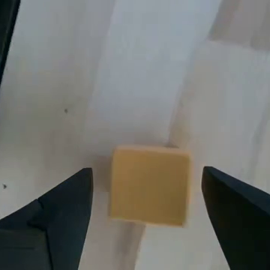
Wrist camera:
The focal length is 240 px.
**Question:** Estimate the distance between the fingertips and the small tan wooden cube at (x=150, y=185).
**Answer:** 1.5 centimeters

